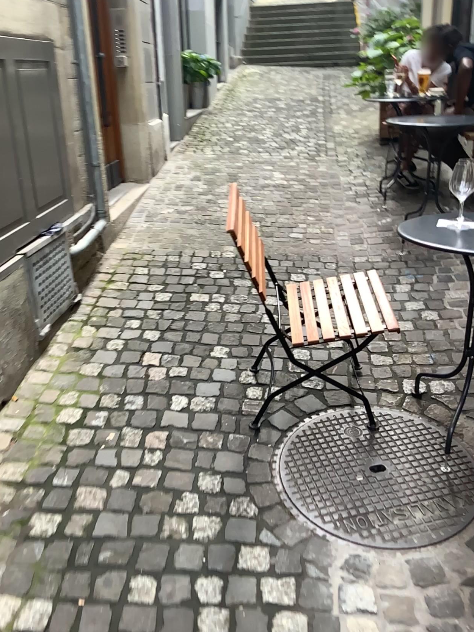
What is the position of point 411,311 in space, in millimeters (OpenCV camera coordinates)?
(874, -23, 3049)

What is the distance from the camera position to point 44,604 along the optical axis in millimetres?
1647

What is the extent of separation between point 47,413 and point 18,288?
54cm

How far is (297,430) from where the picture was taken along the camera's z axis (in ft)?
7.63

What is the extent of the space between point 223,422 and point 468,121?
9.81 ft

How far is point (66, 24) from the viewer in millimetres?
3199

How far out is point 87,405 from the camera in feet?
7.97

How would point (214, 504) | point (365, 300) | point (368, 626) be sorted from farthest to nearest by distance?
point (365, 300) → point (214, 504) → point (368, 626)

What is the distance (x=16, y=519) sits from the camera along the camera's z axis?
1.90m

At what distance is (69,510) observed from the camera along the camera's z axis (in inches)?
76.5

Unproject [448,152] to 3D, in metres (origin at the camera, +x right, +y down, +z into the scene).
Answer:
(1.53, -1.19, 4.39)

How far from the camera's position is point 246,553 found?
71.5 inches

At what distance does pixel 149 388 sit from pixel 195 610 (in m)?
1.06

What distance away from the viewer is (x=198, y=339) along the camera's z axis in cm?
288

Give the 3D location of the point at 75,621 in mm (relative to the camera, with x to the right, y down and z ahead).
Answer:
(-424, 803, 1602)

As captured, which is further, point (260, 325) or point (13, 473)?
point (260, 325)

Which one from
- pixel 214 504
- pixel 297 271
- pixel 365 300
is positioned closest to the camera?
pixel 214 504

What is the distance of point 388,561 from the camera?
1.78 metres

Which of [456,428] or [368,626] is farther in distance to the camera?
[456,428]

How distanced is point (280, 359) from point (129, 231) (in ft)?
6.16

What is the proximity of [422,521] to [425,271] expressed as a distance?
188 cm

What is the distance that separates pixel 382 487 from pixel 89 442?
1055mm

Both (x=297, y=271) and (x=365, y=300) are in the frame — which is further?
(x=297, y=271)
